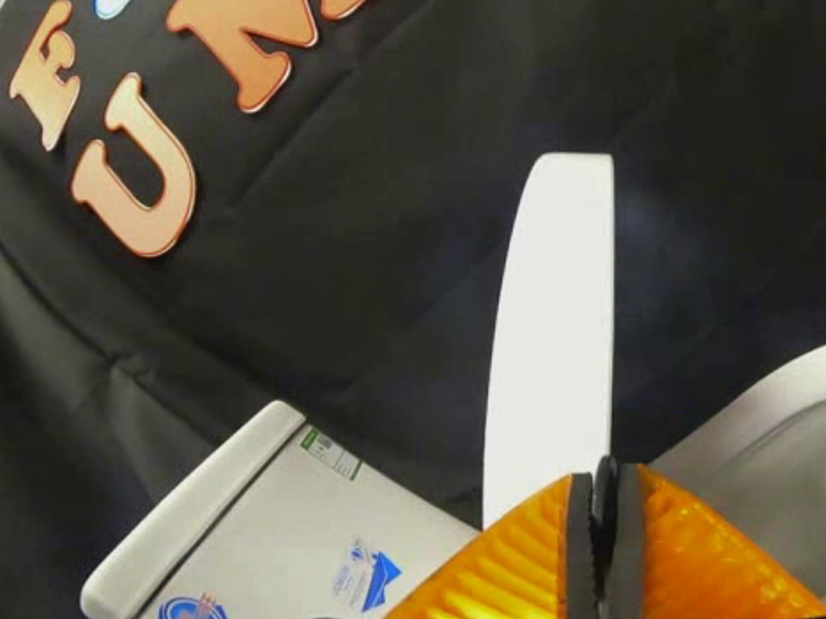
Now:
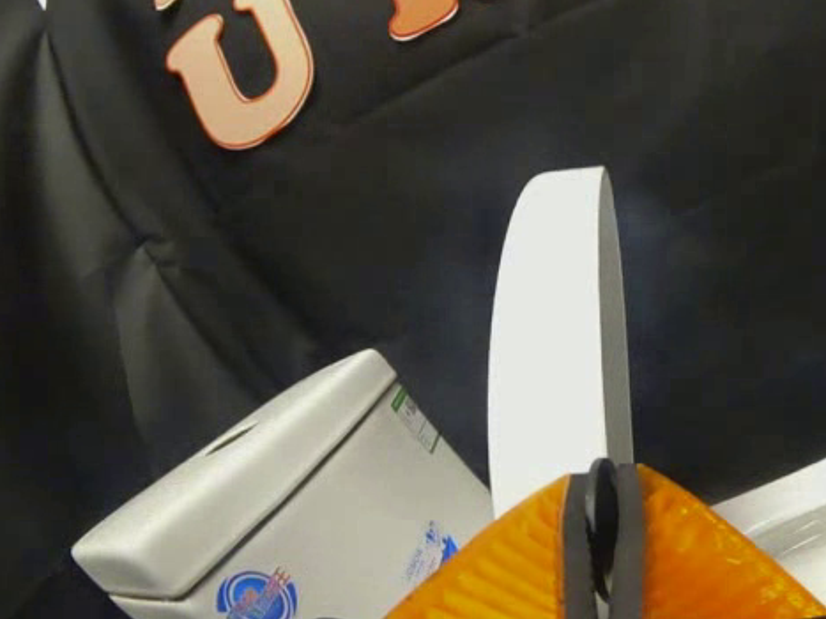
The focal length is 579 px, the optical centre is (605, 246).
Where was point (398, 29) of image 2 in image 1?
[247, 102]
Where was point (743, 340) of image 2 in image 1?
[677, 294]
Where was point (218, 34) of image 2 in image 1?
[104, 156]
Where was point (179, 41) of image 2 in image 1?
[76, 173]
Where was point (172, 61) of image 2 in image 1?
[77, 192]
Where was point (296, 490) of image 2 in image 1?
[211, 533]
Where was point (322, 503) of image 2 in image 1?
[237, 540]
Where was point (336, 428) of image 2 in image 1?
[242, 473]
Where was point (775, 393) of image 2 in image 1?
[732, 337]
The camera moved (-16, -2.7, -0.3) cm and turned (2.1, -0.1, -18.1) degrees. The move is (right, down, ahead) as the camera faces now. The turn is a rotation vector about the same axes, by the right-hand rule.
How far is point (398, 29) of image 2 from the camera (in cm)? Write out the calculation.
Same point in image 1: (247, 102)
Lens distortion: too large to triangulate
Depth ≈ 88.9 cm
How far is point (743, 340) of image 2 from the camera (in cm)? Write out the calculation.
Same point in image 1: (677, 294)
Lens distortion: too large to triangulate
Depth ≈ 99.4 cm
